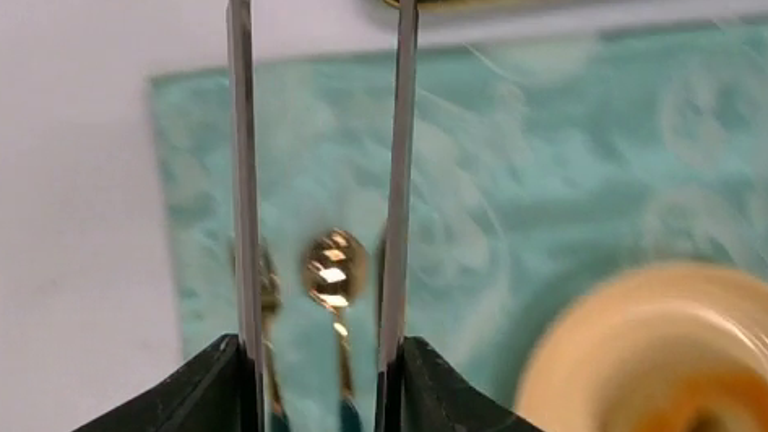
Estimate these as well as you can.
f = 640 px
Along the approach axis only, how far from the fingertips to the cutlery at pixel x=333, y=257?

6.6in

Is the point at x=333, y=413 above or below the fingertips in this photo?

below

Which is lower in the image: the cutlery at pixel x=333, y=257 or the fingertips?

the fingertips

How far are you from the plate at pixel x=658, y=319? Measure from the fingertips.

11.8in

